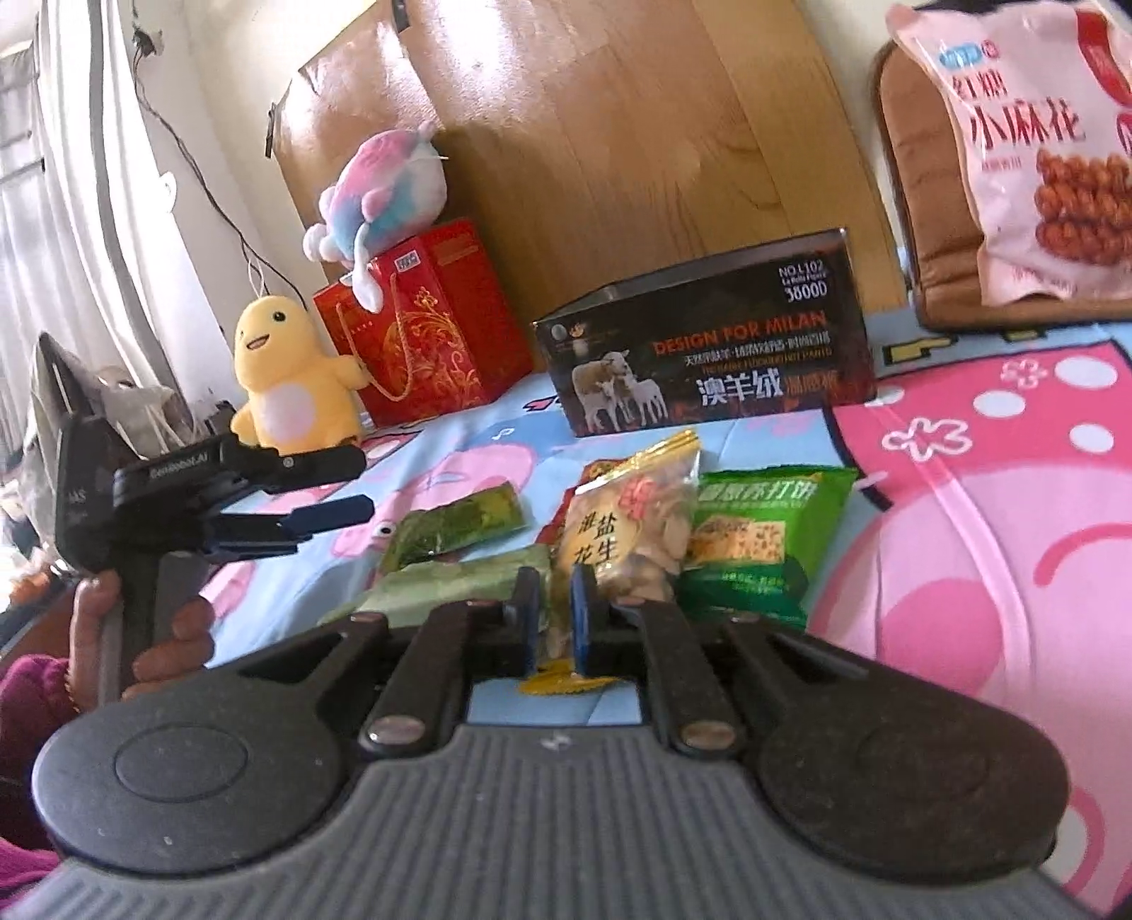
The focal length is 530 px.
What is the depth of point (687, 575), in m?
0.160
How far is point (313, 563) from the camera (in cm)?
33.5
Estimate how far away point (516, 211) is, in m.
0.527
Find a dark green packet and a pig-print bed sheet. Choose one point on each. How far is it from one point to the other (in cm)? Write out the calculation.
Dark green packet: pixel (493, 512), depth ~ 29.2 cm
Pig-print bed sheet: pixel (980, 560), depth ~ 12.2 cm
Difference in the image plane ~ 16.7 cm
Depth difference = 29.2 - 12.2 = 17.0 cm
Distance = sqrt(difference in the image plane**2 + depth difference**2) = sqrt(16.7**2 + 17.0**2) = 23.8 cm
